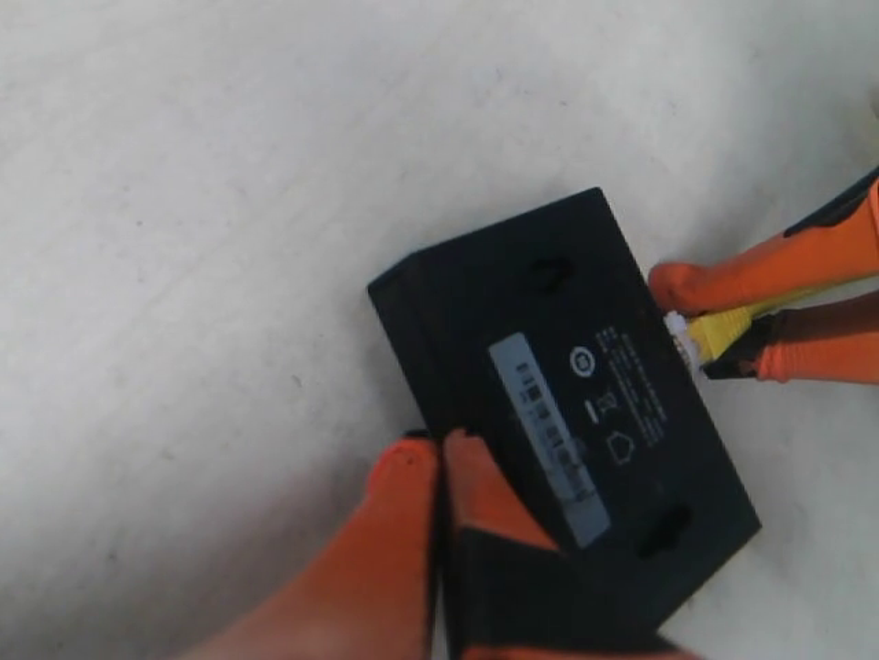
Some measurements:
### The black network box near <532, 343>: how long, in centimeters? Format: JSON
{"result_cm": 7.2}

### How far back from the lens is the black network box near <532, 343>, in centimeters? Format: JSON
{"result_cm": 11.3}

